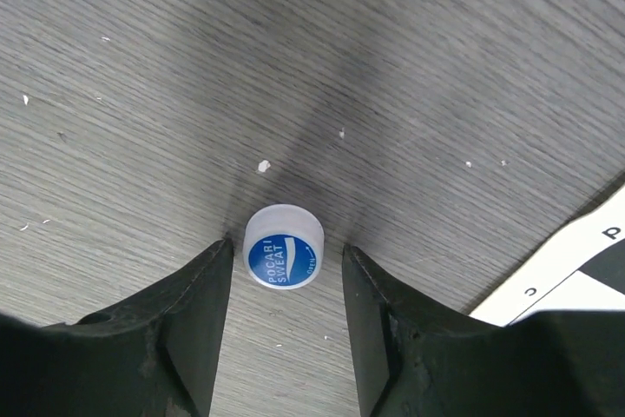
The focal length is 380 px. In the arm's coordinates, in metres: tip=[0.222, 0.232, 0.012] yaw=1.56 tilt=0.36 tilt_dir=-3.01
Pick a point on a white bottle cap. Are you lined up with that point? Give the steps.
White bottle cap: pixel (284, 232)
Spot straight below the gripper: (285, 252)
Error right in the picture ≈ 0.000 m
Error up in the picture ≈ 0.017 m
Picture right, in the arm's axes = (cos(yaw), sin(yaw)) = (cos(1.56), sin(1.56)) = (0.011, 1.000)
Picture up, in the arm's axes = (-sin(yaw), cos(yaw)) = (-1.000, 0.011)
Move = error right · picture right + error up · picture up = 0.000 · (0.011, 1.000) + 0.017 · (-1.000, 0.011) = (-0.017, 0.000) m
Goal = tip + move = (0.222, 0.232) + (-0.017, 0.000) = (0.205, 0.232) m
Distance to move = √((-0.017)² + 0.000²) = 0.017 m
Lined up (within 0.02 m)? 0.017 < 0.02, so yes
